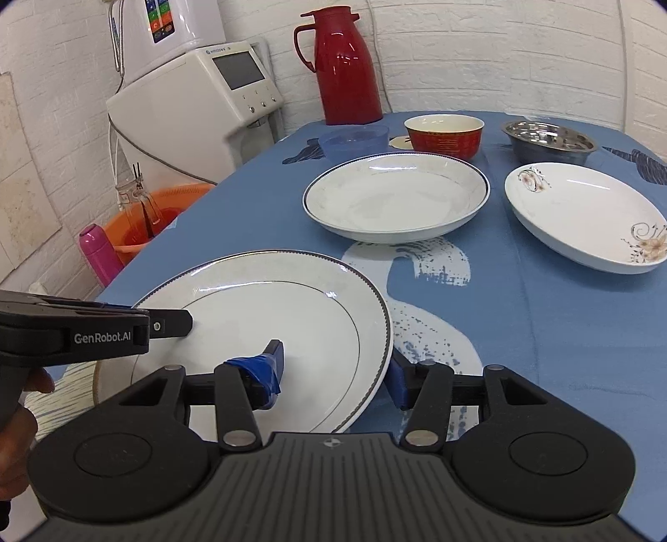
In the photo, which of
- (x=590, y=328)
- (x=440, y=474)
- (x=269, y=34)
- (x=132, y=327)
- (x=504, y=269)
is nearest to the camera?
(x=440, y=474)

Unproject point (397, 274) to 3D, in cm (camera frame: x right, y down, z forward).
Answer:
(4.7, 0.2, 22.8)

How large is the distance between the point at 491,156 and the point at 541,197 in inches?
5.82

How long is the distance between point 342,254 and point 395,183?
0.396ft

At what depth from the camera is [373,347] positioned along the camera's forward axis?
139 millimetres

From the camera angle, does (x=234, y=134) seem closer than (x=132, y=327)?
No

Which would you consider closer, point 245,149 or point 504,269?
point 504,269

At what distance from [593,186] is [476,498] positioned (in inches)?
14.03

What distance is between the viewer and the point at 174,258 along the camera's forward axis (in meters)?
0.315

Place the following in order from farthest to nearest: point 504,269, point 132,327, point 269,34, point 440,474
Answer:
1. point 269,34
2. point 504,269
3. point 132,327
4. point 440,474

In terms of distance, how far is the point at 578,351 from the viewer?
0.140m

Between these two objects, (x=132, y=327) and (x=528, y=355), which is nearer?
(x=132, y=327)

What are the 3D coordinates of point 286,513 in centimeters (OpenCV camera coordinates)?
(-0.7, 3.8, 3.7)

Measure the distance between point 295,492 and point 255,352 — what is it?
127mm

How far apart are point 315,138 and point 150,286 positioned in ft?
1.500

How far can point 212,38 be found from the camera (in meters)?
0.556

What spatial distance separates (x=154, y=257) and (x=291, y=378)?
27.7cm

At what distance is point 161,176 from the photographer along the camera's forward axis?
2.477 ft

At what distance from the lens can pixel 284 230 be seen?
0.311m

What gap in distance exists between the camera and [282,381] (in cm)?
14.7

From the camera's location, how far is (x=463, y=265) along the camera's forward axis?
0.726 ft

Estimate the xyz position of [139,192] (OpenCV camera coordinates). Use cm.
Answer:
(-47.2, -19.2, 63.2)

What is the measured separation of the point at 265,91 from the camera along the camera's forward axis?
0.683 meters
